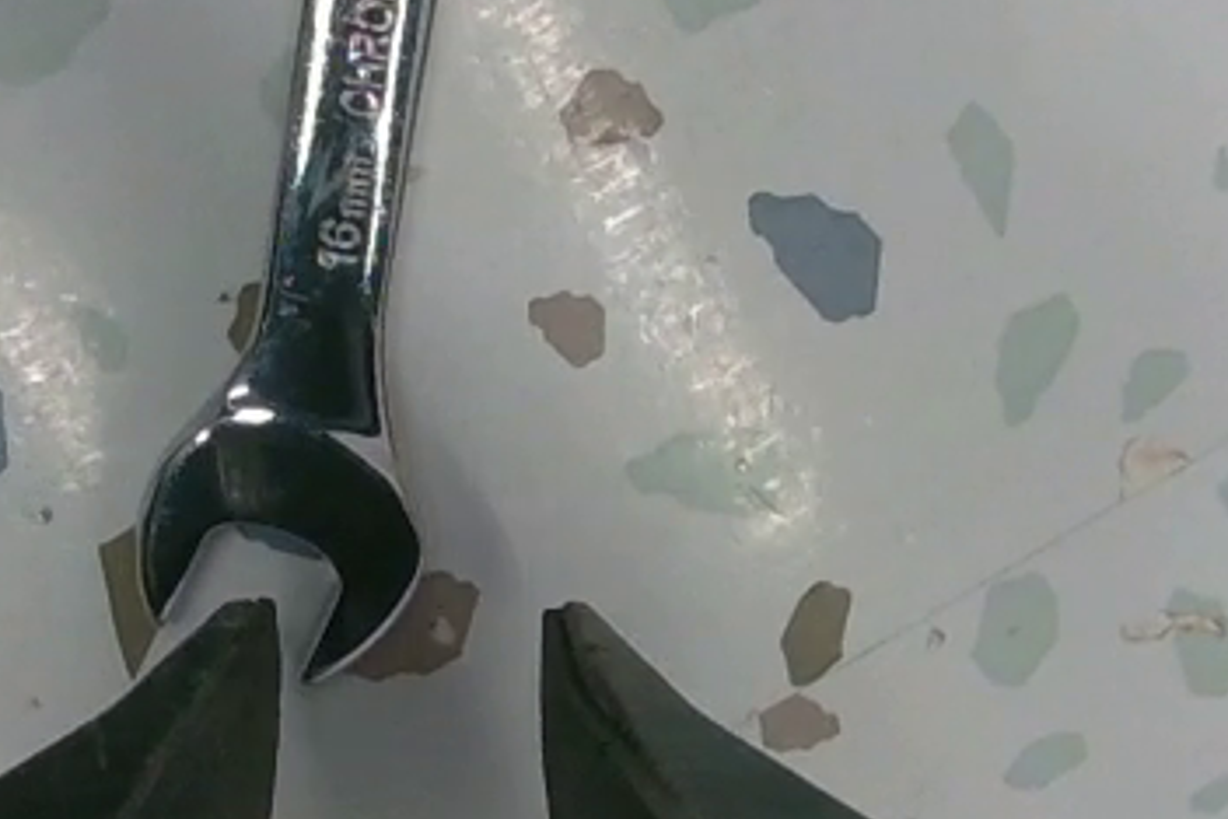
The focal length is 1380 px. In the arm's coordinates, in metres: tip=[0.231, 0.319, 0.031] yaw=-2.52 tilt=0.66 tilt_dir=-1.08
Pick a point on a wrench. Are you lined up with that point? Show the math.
Wrench: pixel (285, 456)
Going straight down, the gripper lands at: (392, 587)
Offset right in the picture ≈ -0.012 m
Offset up in the picture ≈ 0.016 m
Picture right, in the arm's axes = (cos(yaw), sin(yaw)) = (cos(-2.52), sin(-2.52)) = (-0.813, -0.582)
Picture up, in the arm's axes = (-sin(yaw), cos(yaw)) = (0.582, -0.813)
Move = offset right * picture right + offset up * picture up = -0.012 * (-0.813, -0.582) + 0.016 * (0.582, -0.813) = (0.019, -0.006) m
New position = tip + move = (0.231, 0.319) + (0.019, -0.006) = (0.250, 0.313) m
Distance to move = sqrt(0.019^2 + (-0.006)^2) = 0.01992 m
Lined up (within 0.02 m)? 0.01992 < 0.02, so yes
